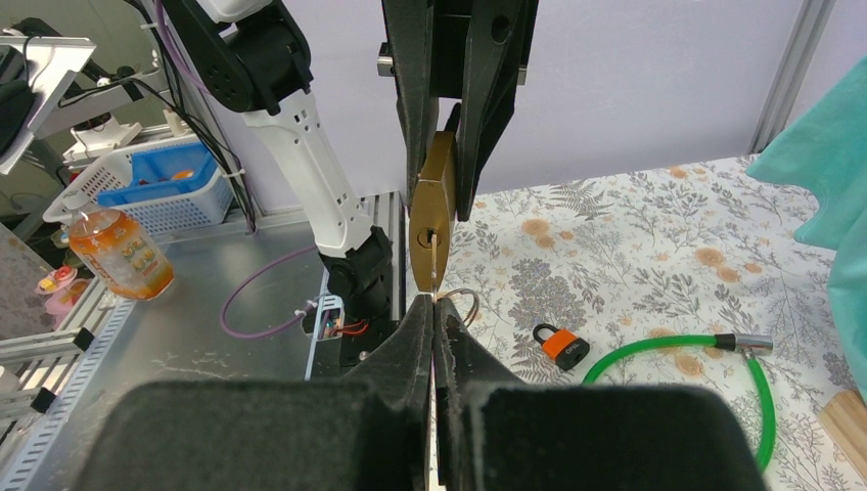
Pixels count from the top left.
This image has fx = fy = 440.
> Relative to the silver key, is the blue basket at (x=169, y=184) up or down in the image?
up
> The blue basket at (x=169, y=184) is where the silver key has to end up. Which way does it move, left or right?
left
> The silver key doesn't move, so does the bottle have to travel farther from the camera or closer to the camera to get to it?
closer
> Imagine the robot picked up the blue basket at (x=169, y=184) and placed it at the silver key. Would it have moved the object closer to the camera or farther from the camera?
closer
> Is the bottle slimmer than 20 cm? Yes or no?
yes
> Taking the silver key as the reference point, is the bottle to the right or to the left in the picture?
left
